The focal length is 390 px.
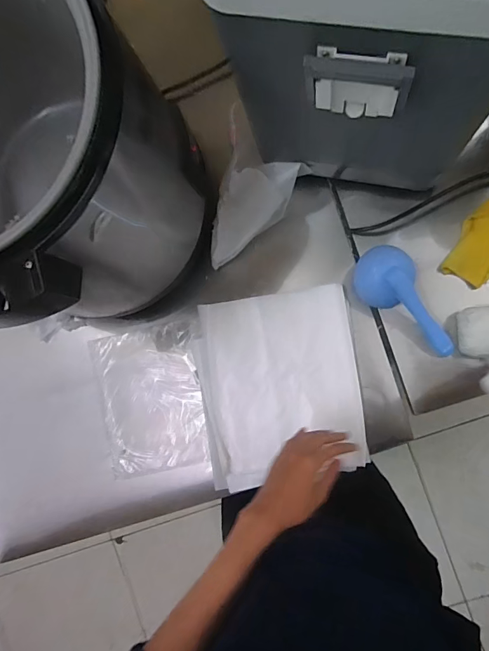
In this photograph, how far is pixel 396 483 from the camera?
1.403 m

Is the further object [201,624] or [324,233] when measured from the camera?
[324,233]

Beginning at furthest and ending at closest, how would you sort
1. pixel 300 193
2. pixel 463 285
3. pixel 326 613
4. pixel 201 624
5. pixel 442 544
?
pixel 442 544 → pixel 300 193 → pixel 463 285 → pixel 326 613 → pixel 201 624

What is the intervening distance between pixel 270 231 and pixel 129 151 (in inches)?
10.53

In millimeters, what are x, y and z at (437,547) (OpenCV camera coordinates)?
(737, 850, 1340)

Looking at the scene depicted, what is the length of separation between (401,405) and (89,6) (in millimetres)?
634

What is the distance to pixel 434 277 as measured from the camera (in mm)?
654

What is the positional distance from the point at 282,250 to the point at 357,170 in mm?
181

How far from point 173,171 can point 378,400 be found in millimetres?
475

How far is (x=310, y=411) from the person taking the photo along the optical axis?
0.642 metres

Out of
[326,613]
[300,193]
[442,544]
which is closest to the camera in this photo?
[326,613]

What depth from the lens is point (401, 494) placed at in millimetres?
1400

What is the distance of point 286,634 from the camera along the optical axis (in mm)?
443

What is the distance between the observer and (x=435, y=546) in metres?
1.357

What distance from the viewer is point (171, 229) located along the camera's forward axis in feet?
2.040

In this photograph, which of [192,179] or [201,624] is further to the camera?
[192,179]

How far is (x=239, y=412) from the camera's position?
0.670 meters

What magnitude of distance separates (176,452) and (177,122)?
1.730 ft

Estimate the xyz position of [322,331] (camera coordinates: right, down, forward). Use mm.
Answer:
(133, 12, 647)

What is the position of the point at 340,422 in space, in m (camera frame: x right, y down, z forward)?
(0.162, 0.164, 0.624)

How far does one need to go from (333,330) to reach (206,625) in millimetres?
442

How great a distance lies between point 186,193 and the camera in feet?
2.042

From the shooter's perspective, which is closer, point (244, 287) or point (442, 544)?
point (244, 287)
